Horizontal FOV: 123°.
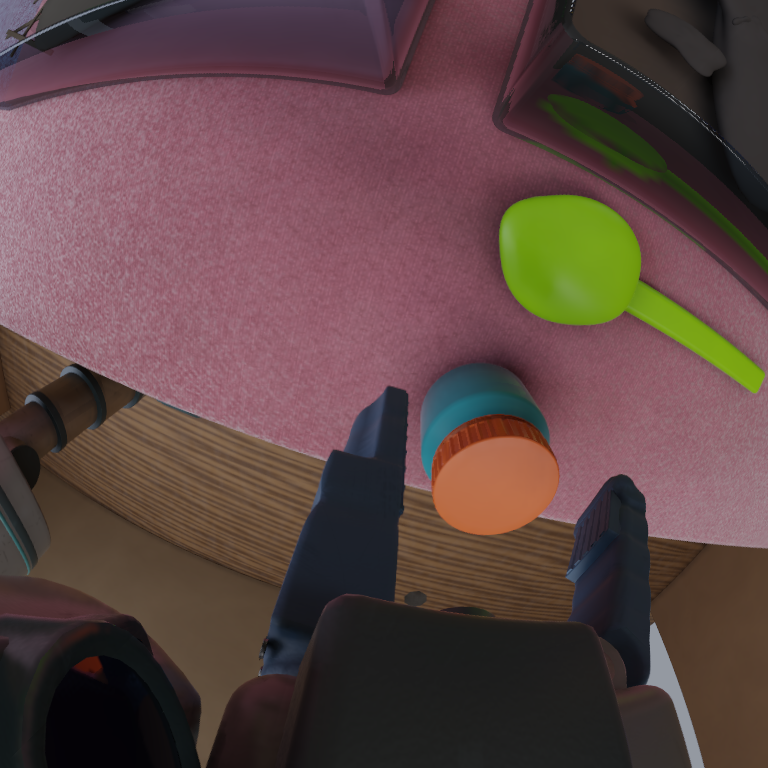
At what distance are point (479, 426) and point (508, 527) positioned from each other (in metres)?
0.068

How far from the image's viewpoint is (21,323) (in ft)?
0.884

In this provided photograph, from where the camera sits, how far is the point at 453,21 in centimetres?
15.0

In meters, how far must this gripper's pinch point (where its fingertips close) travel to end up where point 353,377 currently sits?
0.117

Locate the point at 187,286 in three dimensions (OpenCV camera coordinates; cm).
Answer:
(-15.2, -7.6, 24.2)

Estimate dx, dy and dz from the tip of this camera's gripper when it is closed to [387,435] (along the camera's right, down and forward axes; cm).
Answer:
(-0.5, -0.1, -4.1)

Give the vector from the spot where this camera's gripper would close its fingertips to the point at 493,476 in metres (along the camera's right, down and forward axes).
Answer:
(0.051, 0.031, 0.027)

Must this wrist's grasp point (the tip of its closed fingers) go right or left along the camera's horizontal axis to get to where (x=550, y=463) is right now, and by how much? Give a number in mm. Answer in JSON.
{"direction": "right", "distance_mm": 81}

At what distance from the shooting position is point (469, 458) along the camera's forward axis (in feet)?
0.570

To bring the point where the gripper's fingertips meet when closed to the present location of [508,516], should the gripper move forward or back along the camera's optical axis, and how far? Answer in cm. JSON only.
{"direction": "forward", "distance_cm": 3.8}

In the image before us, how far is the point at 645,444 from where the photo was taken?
26.4 cm

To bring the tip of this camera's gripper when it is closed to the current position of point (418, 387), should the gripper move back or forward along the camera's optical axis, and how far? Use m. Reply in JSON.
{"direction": "forward", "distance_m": 0.111}

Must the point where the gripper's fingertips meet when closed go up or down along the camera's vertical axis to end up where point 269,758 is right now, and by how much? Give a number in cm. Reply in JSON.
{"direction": "down", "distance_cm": 2.5}

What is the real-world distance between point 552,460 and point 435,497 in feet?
0.215

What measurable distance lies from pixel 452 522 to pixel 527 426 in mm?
69

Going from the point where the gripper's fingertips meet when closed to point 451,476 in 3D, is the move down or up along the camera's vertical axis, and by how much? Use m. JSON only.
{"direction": "down", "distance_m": 0.031}

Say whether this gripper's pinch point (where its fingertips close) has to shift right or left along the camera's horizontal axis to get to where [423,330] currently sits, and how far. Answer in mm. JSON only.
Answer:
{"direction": "right", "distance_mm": 21}

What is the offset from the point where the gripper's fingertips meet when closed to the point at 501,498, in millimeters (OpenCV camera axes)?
(58, 46, 33)

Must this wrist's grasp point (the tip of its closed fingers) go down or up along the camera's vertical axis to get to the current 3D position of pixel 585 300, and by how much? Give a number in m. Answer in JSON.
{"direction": "up", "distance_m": 0.068}

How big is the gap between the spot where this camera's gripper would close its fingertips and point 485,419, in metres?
0.062
